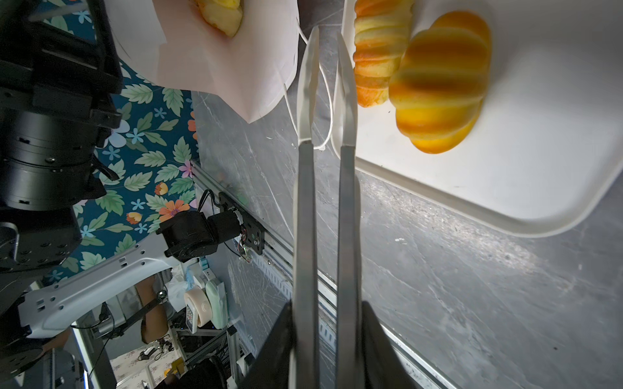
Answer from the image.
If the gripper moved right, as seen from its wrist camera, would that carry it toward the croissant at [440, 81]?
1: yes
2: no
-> 1
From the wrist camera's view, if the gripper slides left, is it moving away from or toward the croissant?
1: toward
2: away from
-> 2
